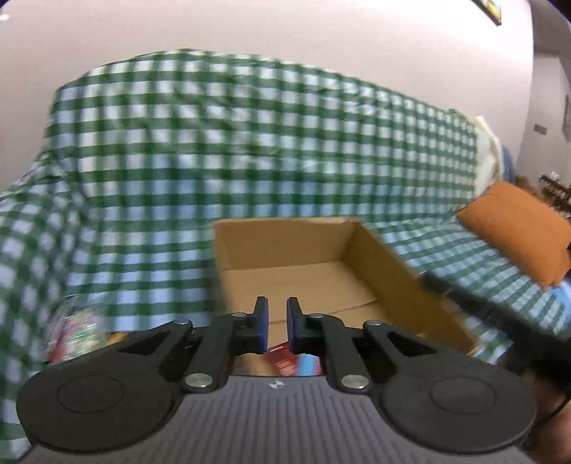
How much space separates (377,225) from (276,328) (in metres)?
0.520

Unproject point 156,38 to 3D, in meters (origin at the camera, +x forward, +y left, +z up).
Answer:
(0.519, 0.339, 0.558)

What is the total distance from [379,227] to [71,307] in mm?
807

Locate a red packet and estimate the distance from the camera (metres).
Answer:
(282, 359), 0.330 metres

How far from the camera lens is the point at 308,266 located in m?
0.535

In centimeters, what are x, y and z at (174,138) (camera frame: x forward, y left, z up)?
(53.4, 23.3, 22.6)

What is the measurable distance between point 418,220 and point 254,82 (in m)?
0.683

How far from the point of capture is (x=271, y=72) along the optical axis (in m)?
0.560

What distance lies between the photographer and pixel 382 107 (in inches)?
27.01

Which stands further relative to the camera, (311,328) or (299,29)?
(299,29)

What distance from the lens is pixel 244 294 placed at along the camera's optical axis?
1.449 ft

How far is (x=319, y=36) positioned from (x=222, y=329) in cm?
87.7

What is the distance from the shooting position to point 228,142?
0.578m

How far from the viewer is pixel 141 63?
1.497 ft

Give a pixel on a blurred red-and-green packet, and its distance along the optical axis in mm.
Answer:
(78, 332), 301 mm

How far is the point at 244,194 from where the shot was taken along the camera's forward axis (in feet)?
2.057

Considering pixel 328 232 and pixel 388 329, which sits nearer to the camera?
pixel 388 329

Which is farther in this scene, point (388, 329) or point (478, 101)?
point (478, 101)

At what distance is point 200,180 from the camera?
581mm
